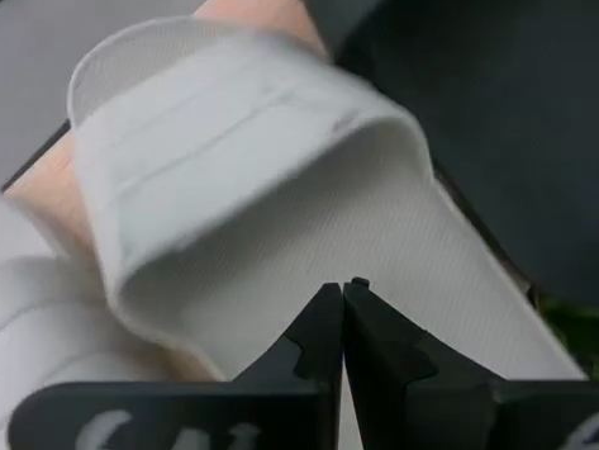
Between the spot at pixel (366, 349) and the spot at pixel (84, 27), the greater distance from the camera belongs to the spot at pixel (84, 27).
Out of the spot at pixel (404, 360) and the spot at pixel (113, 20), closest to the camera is the spot at pixel (404, 360).
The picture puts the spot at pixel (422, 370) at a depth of 6.1 cm.
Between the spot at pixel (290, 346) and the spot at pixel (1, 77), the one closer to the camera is the spot at pixel (290, 346).
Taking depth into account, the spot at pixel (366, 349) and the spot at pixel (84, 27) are 162.9 cm apart.
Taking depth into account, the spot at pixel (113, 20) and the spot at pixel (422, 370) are 161.0 cm apart.
